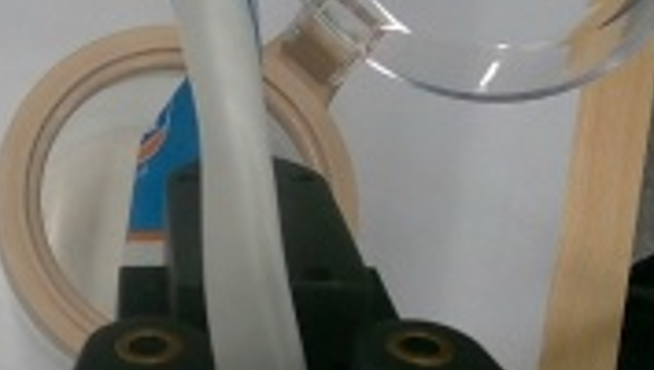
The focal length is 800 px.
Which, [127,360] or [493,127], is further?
[493,127]

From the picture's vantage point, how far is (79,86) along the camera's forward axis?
0.552 ft

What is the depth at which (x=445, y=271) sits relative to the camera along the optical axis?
0.965 ft

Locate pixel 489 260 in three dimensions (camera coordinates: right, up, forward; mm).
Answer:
(57, -28, 302)

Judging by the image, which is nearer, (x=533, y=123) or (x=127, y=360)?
(x=127, y=360)

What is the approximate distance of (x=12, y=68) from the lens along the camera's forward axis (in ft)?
0.838

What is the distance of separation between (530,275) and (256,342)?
9.27 inches

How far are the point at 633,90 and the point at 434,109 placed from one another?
9.4 cm

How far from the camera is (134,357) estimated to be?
7.6 cm

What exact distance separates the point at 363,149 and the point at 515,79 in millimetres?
135

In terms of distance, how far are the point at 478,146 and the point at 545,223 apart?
38 mm

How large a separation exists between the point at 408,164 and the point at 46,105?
0.529 ft

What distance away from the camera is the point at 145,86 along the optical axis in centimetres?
18.7

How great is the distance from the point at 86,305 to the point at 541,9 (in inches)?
9.38

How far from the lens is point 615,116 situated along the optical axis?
1.128ft

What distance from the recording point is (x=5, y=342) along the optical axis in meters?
0.234

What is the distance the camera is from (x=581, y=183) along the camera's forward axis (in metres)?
0.329

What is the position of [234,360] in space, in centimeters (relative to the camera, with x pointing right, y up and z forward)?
(-1.0, -1.9, 8.4)

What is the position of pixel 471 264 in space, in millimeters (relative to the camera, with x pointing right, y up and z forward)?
(50, -29, 299)

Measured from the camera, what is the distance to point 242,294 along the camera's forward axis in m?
0.089
